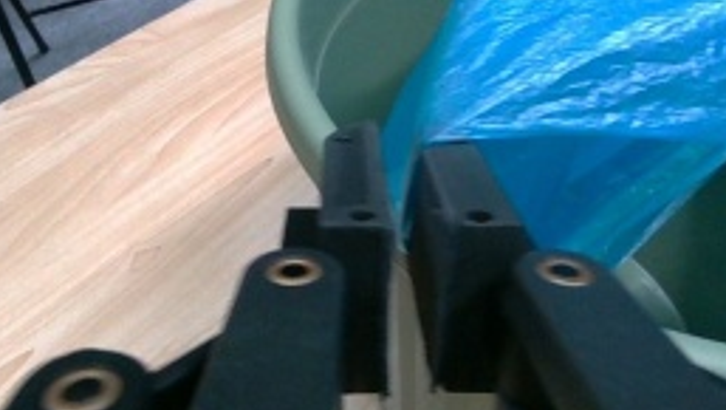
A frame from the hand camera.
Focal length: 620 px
Distance to pixel x=218, y=114 exceeds distance to pixel x=394, y=52 by how much? around 18.8 cm
How far does pixel x=88, y=83 lie from the point of view of this shot? around 44.6 cm
ok so pixel x=170, y=26 and pixel x=224, y=233, which one is further away from the camera in this shot pixel x=170, y=26
How far is pixel x=170, y=26 away from pixel x=199, y=241? around 22.5 cm
What's the depth to pixel x=199, y=241? around 35.8 cm
